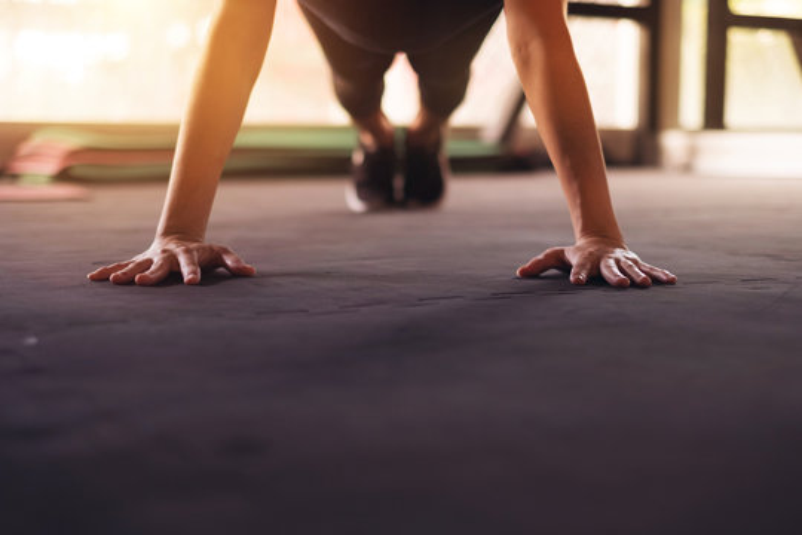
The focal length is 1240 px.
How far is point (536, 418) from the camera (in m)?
1.29
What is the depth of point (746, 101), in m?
4.63
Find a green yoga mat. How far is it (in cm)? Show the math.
Pixel: (247, 144)
Edge pixels: (28, 140), (496, 149)
Apparent size = sqrt((496 - 28)^2 + (149 - 140)^2) = 468 px
True size: about 149.2 cm
Depth = focal length * true size / apparent size = 1240 * 149.2 / 468 = 395.3 cm
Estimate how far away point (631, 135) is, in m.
5.00
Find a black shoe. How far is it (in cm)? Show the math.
Pixel: (424, 176)
Edge pixels: (422, 207), (425, 147)
Apparent size = sqrt((425 - 422)^2 + (207 - 147)^2) = 60 px
True size: about 13.1 cm
Depth = focal length * true size / apparent size = 1240 * 13.1 / 60 = 270.7 cm
